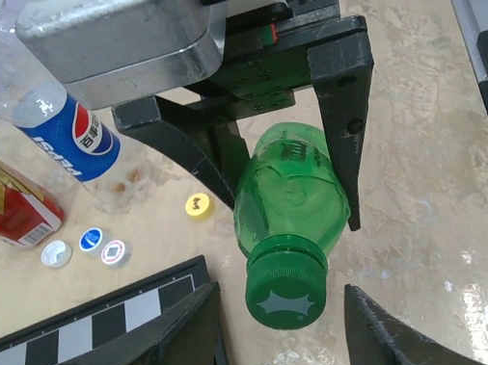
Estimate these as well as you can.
### In an image editor, if I drag the gripper horizontally until it overlaps the yellow cap at x=200, y=206, which direction, left or right, do I drag?
left

### If this photo were rotated a full 360 degrees, would the yellow cap at x=200, y=206 end up to the right or left of the white cap at x=56, y=254?
right

### After turning the image a quarter turn counterclockwise, would the green bottle at x=291, y=206 sit above or below the white cap at x=56, y=254?
above

### If a radar at the camera scanned the scene, which of the green bottle at x=291, y=206 or the yellow cap at x=200, y=206 would give the longer echo delay?
the yellow cap

